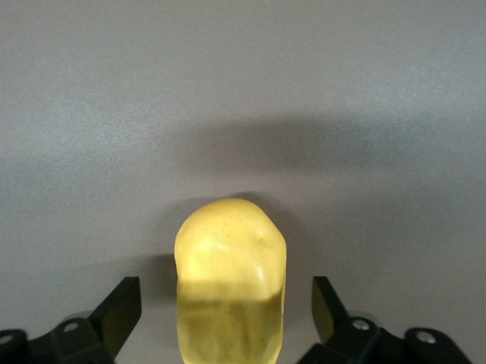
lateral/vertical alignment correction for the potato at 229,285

Right by 0.3 cm; up by 2.0 cm

